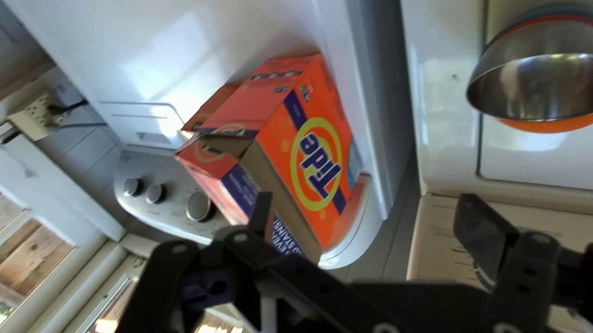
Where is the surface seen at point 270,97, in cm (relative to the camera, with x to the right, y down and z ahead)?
(-3.6, -8.8, 42.4)

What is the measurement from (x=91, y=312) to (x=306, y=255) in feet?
2.898

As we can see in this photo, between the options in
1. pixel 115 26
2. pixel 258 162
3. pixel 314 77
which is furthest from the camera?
pixel 115 26

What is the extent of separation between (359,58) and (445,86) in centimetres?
11.6

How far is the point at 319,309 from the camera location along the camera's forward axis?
77mm

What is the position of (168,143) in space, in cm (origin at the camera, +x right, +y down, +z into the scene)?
(-32.6, -6.2, 84.8)

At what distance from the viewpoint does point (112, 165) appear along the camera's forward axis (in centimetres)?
111.8

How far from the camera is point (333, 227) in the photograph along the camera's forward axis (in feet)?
1.708

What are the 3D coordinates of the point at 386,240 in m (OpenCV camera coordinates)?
(0.188, 0.156, 0.730)

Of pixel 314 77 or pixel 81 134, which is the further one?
pixel 81 134

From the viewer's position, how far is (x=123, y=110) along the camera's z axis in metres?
0.825

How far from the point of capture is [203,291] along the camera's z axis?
112 mm

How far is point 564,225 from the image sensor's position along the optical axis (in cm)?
47.8

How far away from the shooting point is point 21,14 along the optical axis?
2.348 feet

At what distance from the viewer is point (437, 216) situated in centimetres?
54.5

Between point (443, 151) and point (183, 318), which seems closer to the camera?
point (183, 318)

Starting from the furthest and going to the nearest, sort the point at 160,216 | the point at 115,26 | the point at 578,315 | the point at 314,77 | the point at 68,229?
the point at 68,229, the point at 160,216, the point at 115,26, the point at 314,77, the point at 578,315

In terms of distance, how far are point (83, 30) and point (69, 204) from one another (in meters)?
0.563

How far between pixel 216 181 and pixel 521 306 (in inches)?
11.78

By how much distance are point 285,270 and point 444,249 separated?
476 millimetres

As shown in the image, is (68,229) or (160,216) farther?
(68,229)

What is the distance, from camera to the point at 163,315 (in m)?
0.081

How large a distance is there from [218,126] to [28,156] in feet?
2.574
